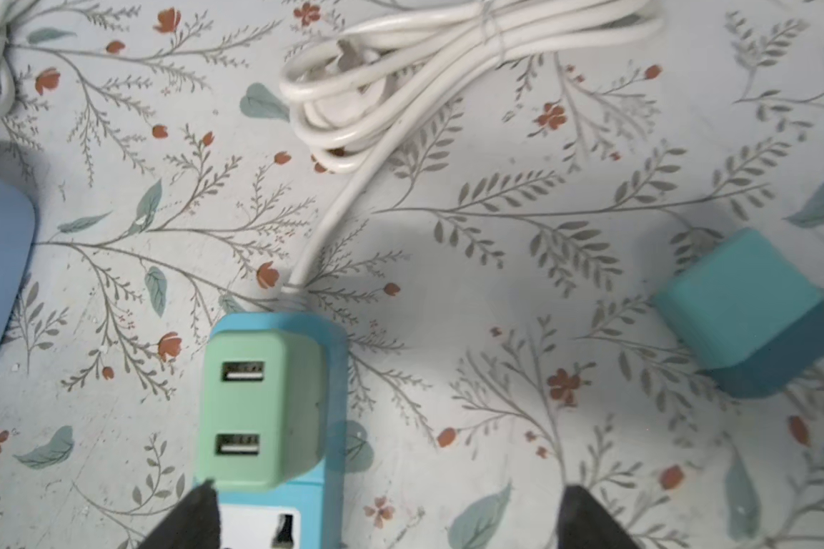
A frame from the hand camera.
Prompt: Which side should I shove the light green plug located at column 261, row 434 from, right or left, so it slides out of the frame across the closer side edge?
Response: right

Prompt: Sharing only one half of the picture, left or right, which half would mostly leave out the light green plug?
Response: right

